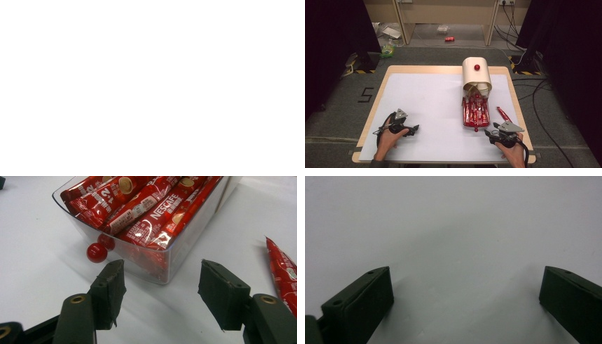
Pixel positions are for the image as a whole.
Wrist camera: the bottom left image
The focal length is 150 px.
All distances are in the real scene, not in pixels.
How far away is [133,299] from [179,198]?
0.108m

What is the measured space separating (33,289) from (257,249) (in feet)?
0.799

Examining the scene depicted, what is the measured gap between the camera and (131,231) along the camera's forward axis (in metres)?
0.136

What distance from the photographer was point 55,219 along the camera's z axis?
0.685ft

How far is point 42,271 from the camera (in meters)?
0.156

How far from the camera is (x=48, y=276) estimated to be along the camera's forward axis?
0.502 ft

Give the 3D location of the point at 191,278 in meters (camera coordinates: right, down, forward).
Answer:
(0.043, 0.018, 0.153)

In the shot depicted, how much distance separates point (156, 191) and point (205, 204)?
0.163 ft

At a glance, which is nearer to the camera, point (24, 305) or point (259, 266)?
point (24, 305)

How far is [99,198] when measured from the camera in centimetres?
13.0

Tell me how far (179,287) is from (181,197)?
8.9 centimetres

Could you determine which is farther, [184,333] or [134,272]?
[134,272]

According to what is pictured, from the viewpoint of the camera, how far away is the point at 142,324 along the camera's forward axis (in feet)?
0.410

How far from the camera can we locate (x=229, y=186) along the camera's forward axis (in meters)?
0.170

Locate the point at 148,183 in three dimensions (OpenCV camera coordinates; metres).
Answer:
(0.001, -0.076, 0.152)

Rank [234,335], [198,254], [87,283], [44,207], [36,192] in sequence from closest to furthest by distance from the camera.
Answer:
[234,335] < [87,283] < [198,254] < [44,207] < [36,192]

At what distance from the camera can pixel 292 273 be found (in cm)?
13.7
